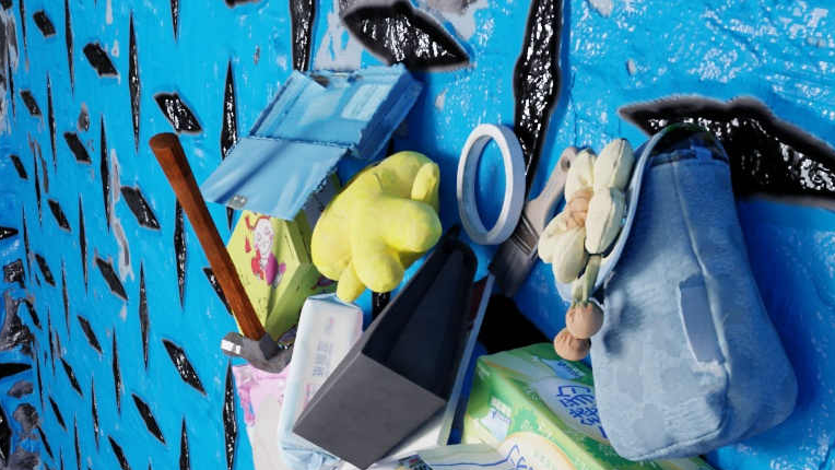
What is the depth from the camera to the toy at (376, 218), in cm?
83.6
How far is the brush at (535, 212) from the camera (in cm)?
75.4
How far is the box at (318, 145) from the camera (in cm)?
93.5
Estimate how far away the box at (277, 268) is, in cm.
109.0
